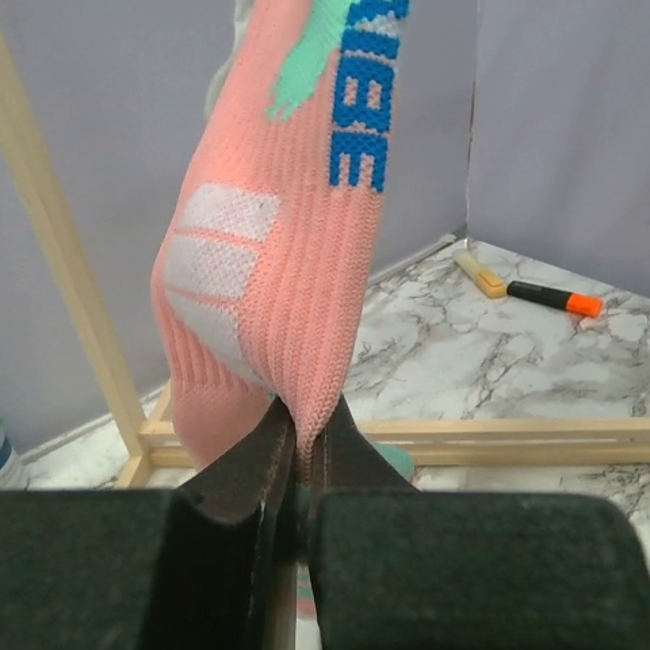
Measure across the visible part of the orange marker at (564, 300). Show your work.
True span ≈ 10.7 cm
Edge pixels: (507, 288), (600, 309)
Apparent span = sqrt((600 - 507)^2 + (309 - 288)^2) = 95 px
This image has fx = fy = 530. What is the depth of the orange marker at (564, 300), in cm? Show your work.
Distance = focal length * true span / apparent span = 530 * 10.7 / 95 = 59.7 cm
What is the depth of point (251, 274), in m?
0.11
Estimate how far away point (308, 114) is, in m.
0.10
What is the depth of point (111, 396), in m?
0.41
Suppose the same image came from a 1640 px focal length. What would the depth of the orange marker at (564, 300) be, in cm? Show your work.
Distance = focal length * true span / apparent span = 1640 * 10.7 / 95 = 184.7 cm
